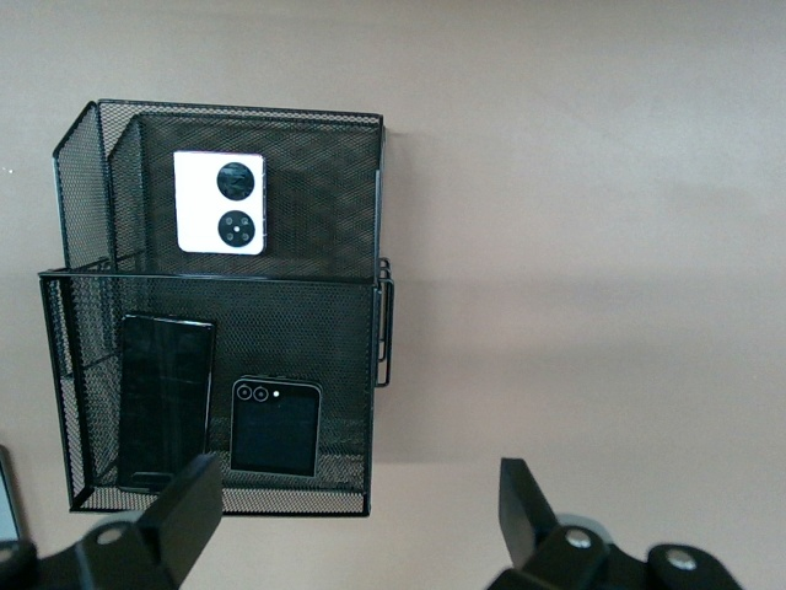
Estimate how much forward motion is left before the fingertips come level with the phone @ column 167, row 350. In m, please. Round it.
0.22 m
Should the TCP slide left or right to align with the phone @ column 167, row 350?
left
